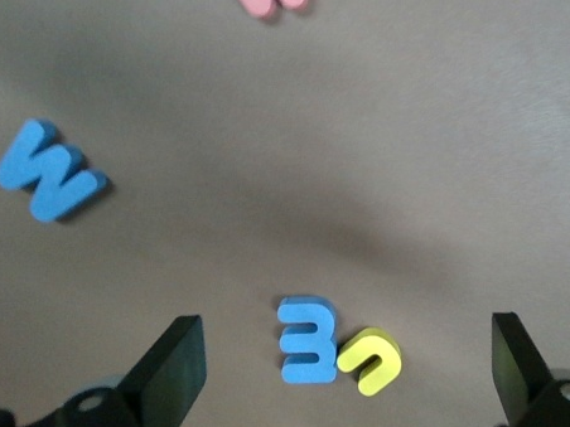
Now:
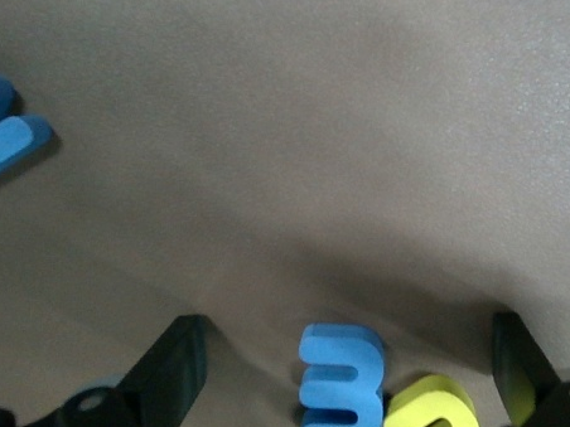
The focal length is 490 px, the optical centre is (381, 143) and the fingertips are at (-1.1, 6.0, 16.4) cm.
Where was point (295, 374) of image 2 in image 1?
[276, 332]
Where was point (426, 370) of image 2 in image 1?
[365, 325]
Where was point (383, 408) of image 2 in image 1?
[336, 350]
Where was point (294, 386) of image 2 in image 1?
[276, 339]
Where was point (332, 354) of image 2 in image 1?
[300, 316]
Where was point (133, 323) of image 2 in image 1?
[166, 304]
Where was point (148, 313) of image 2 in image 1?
[176, 297]
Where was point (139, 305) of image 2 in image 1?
[170, 292]
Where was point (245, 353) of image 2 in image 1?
[243, 318]
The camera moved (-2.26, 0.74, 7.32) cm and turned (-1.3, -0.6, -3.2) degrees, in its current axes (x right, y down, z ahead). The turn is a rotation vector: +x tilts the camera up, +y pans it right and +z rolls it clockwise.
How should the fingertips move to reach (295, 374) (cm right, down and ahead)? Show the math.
Match in image 1: (276, 332)
Lens distortion: small
Corrected for the turn = (276, 332) rotated by (1.3, 0.6, 3.2) degrees = (272, 313)
Shift in y = 313 - 374 = -61 px
Pixels from centre = 313 - 143 = 170 px
Depth = (focal length * move down - pixels from centre * move ahead) / shift = (490 * 0.74 - 170 * 7.32) / (-61) = (362.6 - 1244.4) / (-61) = -881.8 / (-61) = 14.5 cm
Right of the camera = (x - centre x) * depth / focal length = (295 - 381) * 14.5 / 490 = -2.5 cm
Down from the camera = (y - centre y) * depth / focal length = (374 - 143) * 14.5 / 490 = 6.8 cm
Offset = (right, down, depth) - fingertips = (-2.5, 6.8, 14.5) - (-1.1, 6.0, 16.4) = (-1.4, 0.8, -1.9) cm
Between the fingers? yes
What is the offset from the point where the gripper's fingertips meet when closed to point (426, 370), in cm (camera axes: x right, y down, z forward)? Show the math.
Match in image 1: (365, 325)
Lens distortion: small
Corrected for the turn = (365, 325) rotated by (1.3, 0.6, 3.2) degrees = (361, 311)
Shift in x = 361 - 426 = -65 px
Pixels from centre = 361 - 381 = -20 px
Depth = (focal length * move right - pixels from centre * move ahead) / shift = (490 * (-2.26) - (-20) * 7.32) / (-65) = (-1107.4 - (-146.4)) / (-65) = -961 / (-65) = 14.8 cm
Right of the camera = (x - centre x) * depth / focal length = (426 - 381) * 14.8 / 490 = 1.4 cm
Down from the camera = (y - centre y) * depth / focal length = (370 - 143) * 14.8 / 490 = 6.9 cm
Offset = (right, down, depth) - fingertips = (1.4, 6.9, 14.8) - (-1.1, 6.0, 16.4) = (2.5, 0.9, -1.6) cm
Between the fingers? maybe
